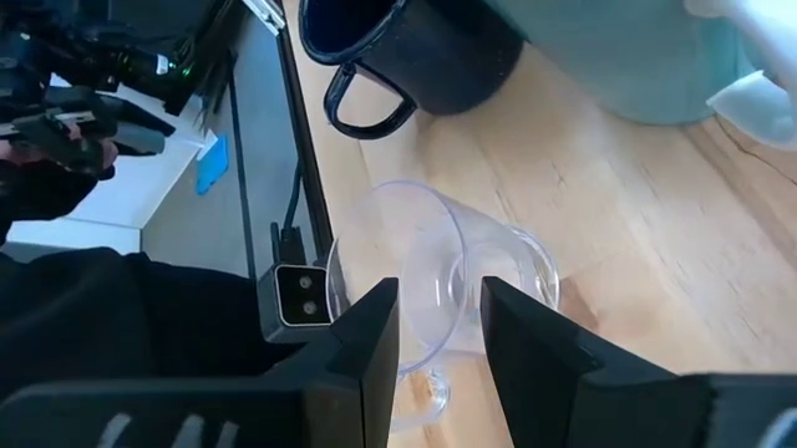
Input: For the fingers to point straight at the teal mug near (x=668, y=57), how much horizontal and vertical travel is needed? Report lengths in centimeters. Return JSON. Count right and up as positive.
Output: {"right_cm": 6.3, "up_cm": 6.0}
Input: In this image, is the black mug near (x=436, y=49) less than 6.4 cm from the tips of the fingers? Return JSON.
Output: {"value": false}
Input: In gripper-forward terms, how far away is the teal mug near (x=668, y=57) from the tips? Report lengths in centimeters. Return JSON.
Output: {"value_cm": 2.6}
